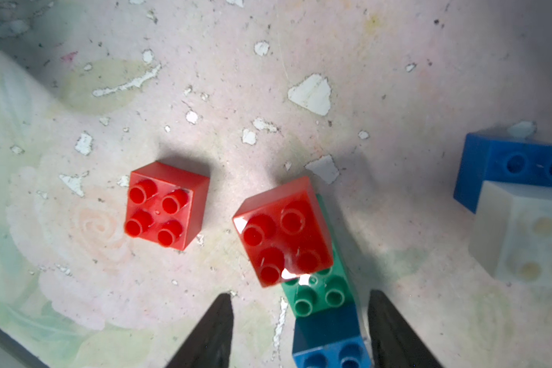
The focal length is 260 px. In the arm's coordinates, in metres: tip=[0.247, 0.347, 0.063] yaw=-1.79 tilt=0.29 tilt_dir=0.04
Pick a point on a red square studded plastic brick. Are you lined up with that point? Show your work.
Red square studded plastic brick: pixel (167, 193)
Spot straight below the gripper: (296, 276)
Error right in the image ≈ -0.064 m
Error up in the image ≈ 0.026 m
Image right, in the arm's axes = (cos(yaw), sin(yaw)) = (cos(-1.79), sin(-1.79)) = (-0.217, -0.976)
Image up, in the arm's axes = (-sin(yaw), cos(yaw)) = (0.976, -0.217)
Move = error right · image right + error up · image up = -0.064 · (-0.217, -0.976) + 0.026 · (0.976, -0.217) = (0.039, 0.057) m
Goal = tip + move = (0.247, 0.347) + (0.039, 0.057) = (0.286, 0.404) m
Length of the move = √(0.039² + 0.057²) = 0.069 m
Lined up (within 0.02 m)? 0.069 ≥ 0.02, so no
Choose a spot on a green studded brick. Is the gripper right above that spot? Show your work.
Green studded brick: pixel (322, 291)
Spot straight below the gripper: (296, 276)
Error right in the image ≈ 0.011 m
Error up in the image ≈ -0.019 m
Image right, in the arm's axes = (cos(yaw), sin(yaw)) = (cos(-1.79), sin(-1.79)) = (-0.217, -0.976)
Image up, in the arm's axes = (-sin(yaw), cos(yaw)) = (0.976, -0.217)
Move = error right · image right + error up · image up = 0.011 · (-0.217, -0.976) + (-0.019) · (0.976, -0.217) = (-0.021, -0.007) m
Goal = tip + move = (0.247, 0.347) + (-0.021, -0.007) = (0.226, 0.340) m
Length of the move = √((-0.021)² + (-0.007)²) = 0.022 m
Lined up (within 0.02 m)? 0.022 ≥ 0.02, so no
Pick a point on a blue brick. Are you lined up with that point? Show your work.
Blue brick: pixel (505, 159)
Spot straight below the gripper: (296, 276)
Error right in the image ≈ 0.083 m
Error up in the image ≈ 0.045 m
Image right, in the arm's axes = (cos(yaw), sin(yaw)) = (cos(-1.79), sin(-1.79)) = (-0.217, -0.976)
Image up, in the arm's axes = (-sin(yaw), cos(yaw)) = (0.976, -0.217)
Move = error right · image right + error up · image up = 0.083 · (-0.217, -0.976) + 0.045 · (0.976, -0.217) = (0.026, -0.091) m
Goal = tip + move = (0.247, 0.347) + (0.026, -0.091) = (0.273, 0.256) m
Length of the move = √(0.026² + (-0.091)²) = 0.095 m
Lined up (within 0.02 m)? 0.095 ≥ 0.02, so no
